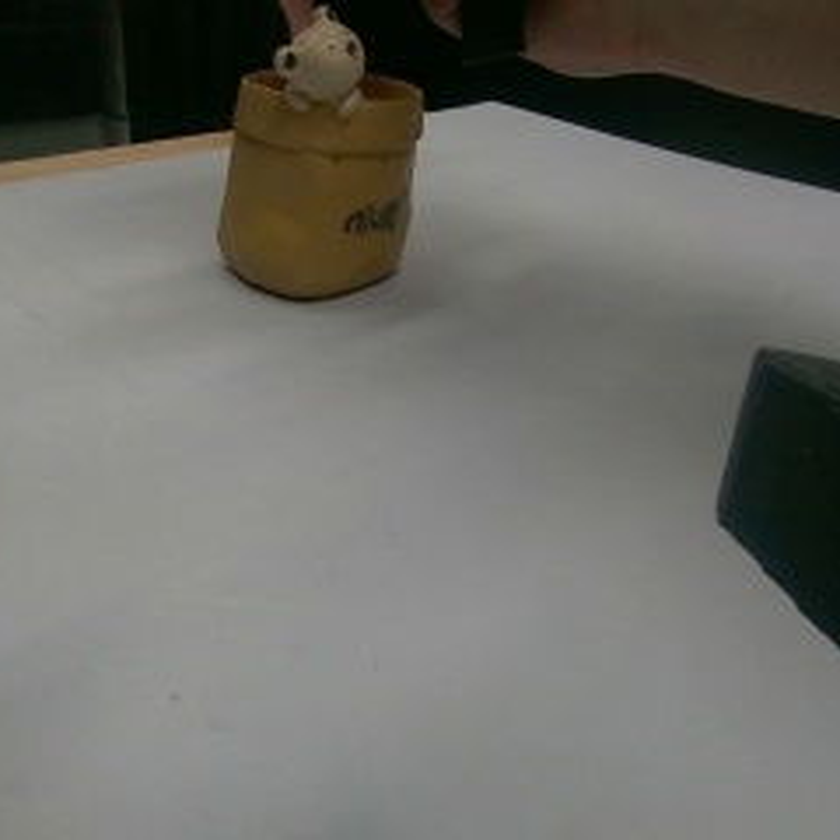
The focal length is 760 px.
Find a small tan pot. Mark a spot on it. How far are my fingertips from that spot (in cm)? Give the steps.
Where the fingertips would meet: pixel (342, 387), depth ≈ 10.8 cm
Small tan pot: pixel (316, 208), depth ≈ 29.6 cm
Forward = object depth - fingertip depth = 29.6 - 10.8 = 18.8 cm
Right of the fingertips ≈ -0.2 cm
Down from the fingertips ≈ -7.8 cm
Straight-line distance = √(forward² + right² + down²) = √(18.8² + (-0.2)² + (-7.8)²) = 20.4 cm
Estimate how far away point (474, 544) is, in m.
0.20
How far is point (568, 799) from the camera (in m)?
0.14
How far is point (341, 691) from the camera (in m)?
0.16
